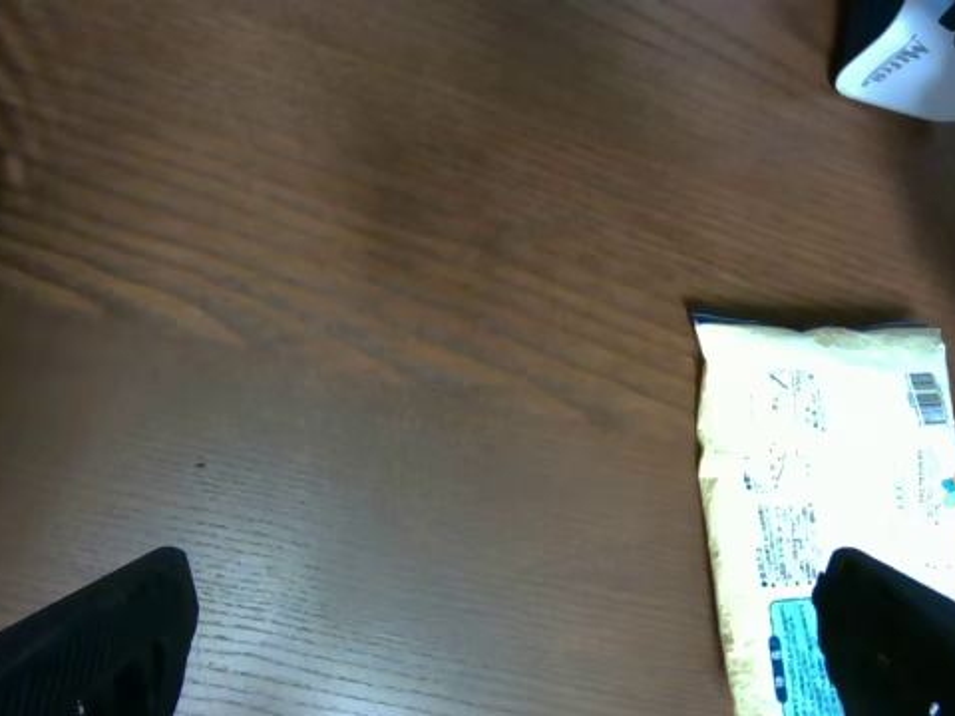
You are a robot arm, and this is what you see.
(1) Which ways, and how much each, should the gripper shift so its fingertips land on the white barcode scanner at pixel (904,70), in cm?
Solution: 19.9 centimetres right, 6.1 centimetres up, 27.7 centimetres forward
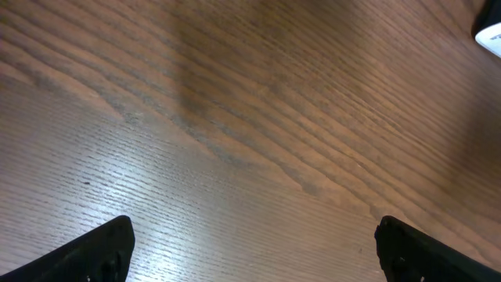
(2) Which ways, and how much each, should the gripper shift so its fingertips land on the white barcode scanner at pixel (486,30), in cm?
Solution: 21.5 centimetres right, 6.1 centimetres up, 18.2 centimetres forward
